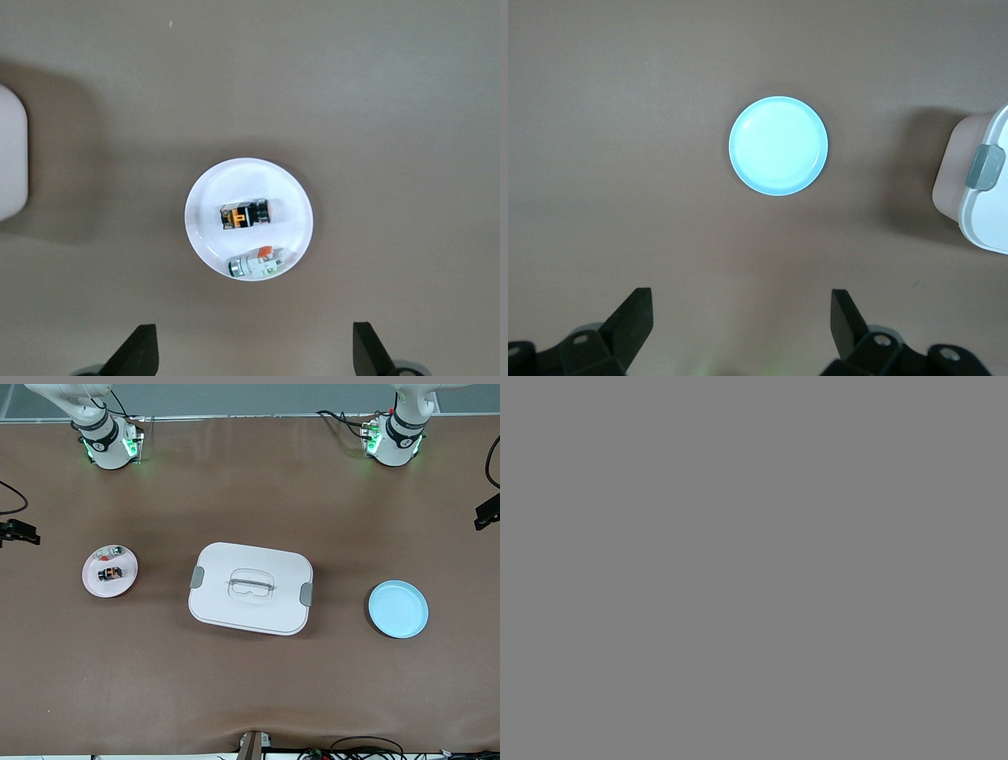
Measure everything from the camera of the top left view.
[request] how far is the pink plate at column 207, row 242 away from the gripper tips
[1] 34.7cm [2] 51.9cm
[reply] [1] 34.7cm
